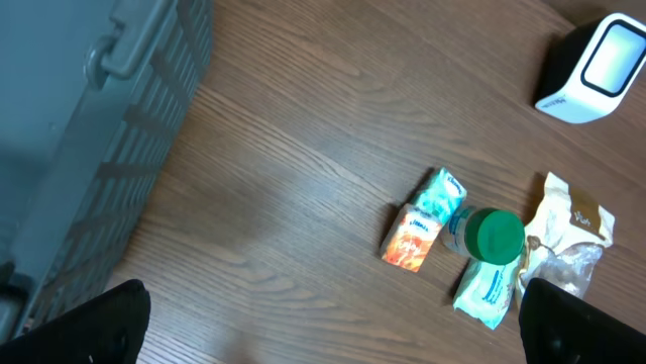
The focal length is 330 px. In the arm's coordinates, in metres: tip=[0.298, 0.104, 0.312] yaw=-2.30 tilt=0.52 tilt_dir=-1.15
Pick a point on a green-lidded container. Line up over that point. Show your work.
Green-lidded container: at (482, 234)
Going straight down, the gripper lands at: (265, 213)
Gap right in the image ≈ 0.243 m
Gap up in the image ≈ -0.019 m
Image right, in the arm's axes = (cos(yaw), sin(yaw)) = (cos(-2.30), sin(-2.30)) = (-0.666, -0.746)
Image up, in the arm's axes = (-sin(yaw), cos(yaw)) = (0.746, -0.666)
Move = gap right × image right + gap up × image up = 0.243 × (-0.666, -0.746) + (-0.019) × (0.746, -0.666) = (-0.176, -0.169) m
New position = tip + move = (0.298, 0.104) + (-0.176, -0.169) = (0.122, -0.065) m
Distance to move = √((-0.176)² + (-0.169)²) = 0.244 m
Lined up to begin with (within 0.02 m)? 0.244 ≥ 0.02, so no
